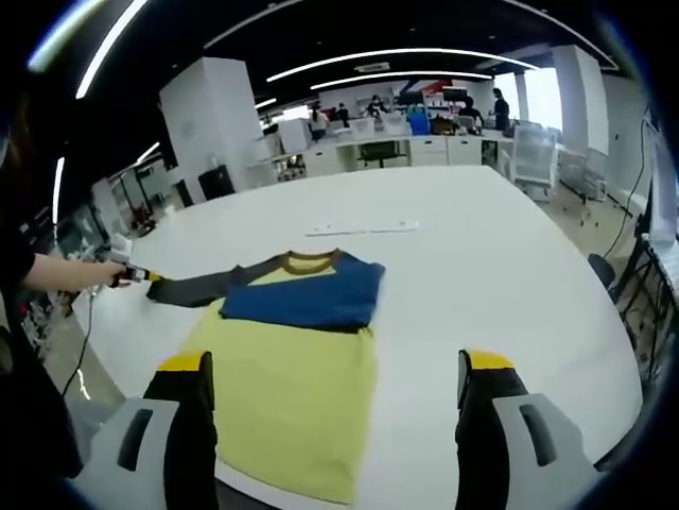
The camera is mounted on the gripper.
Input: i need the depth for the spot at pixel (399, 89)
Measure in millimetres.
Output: 5109 millimetres.
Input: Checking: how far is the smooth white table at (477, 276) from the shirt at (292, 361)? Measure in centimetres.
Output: 34.5 centimetres.
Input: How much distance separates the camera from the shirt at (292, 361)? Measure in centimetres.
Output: 29.5 centimetres.
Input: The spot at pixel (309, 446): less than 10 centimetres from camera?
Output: No.
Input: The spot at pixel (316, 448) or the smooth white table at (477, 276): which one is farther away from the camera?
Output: The smooth white table at (477, 276).
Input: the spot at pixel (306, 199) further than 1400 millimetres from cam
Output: No.
